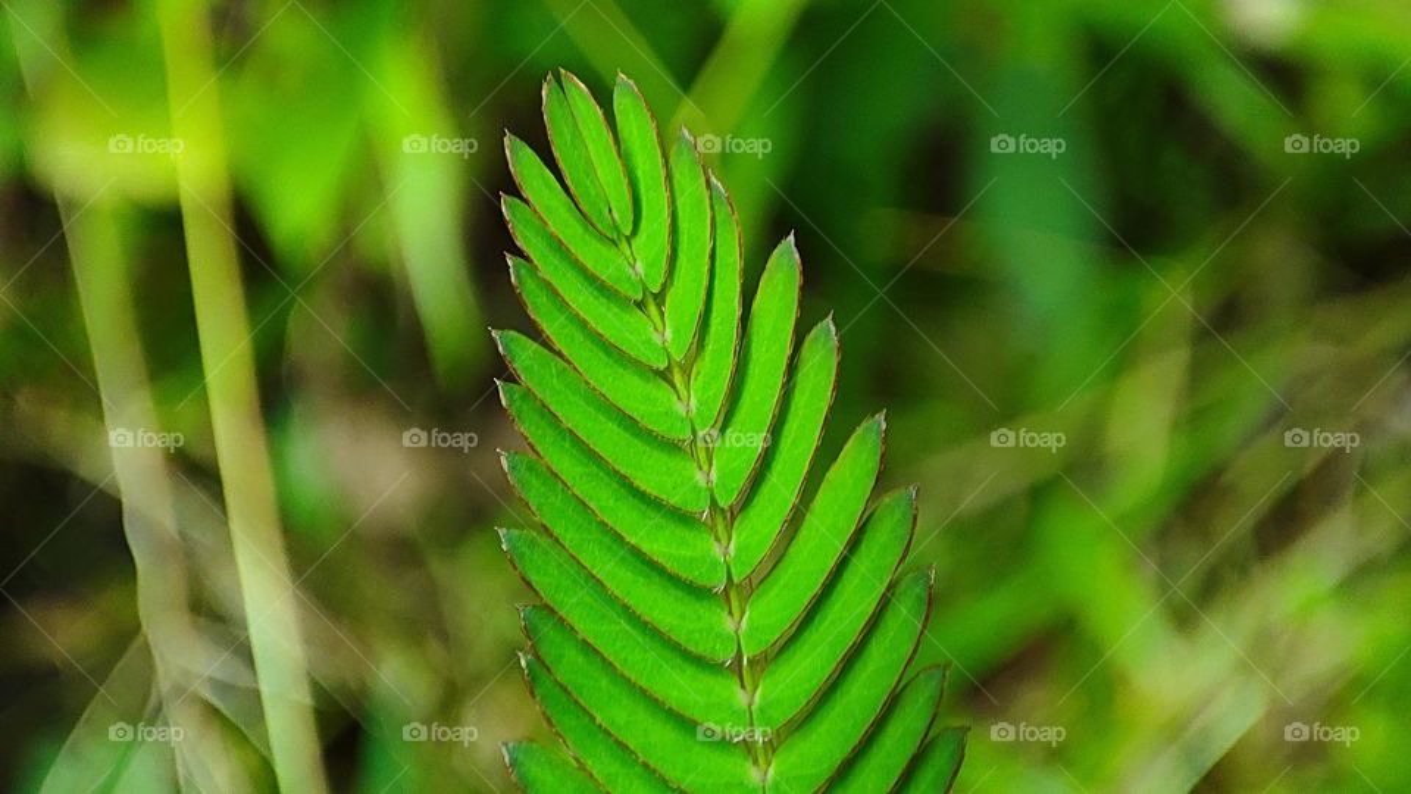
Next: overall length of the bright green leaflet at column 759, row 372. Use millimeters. The estimated length of the bright green leaflet at column 759, row 372 is 10 millimeters.
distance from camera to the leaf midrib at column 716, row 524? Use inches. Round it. Looking through the camera, the leaf midrib at column 716, row 524 is about 3 inches away.
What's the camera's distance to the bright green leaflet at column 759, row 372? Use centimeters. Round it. The camera sees the bright green leaflet at column 759, row 372 at a depth of 7 centimeters.
